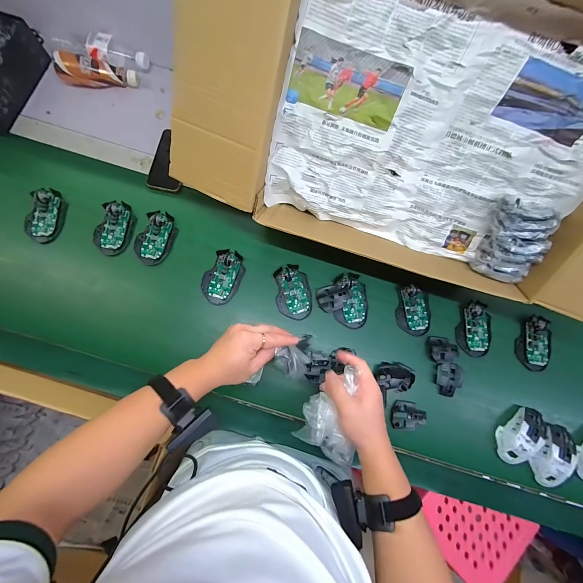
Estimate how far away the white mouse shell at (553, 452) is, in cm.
55.5
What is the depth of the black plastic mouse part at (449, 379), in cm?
58.2
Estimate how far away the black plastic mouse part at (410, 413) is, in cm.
56.8
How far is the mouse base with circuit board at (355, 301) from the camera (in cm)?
60.1
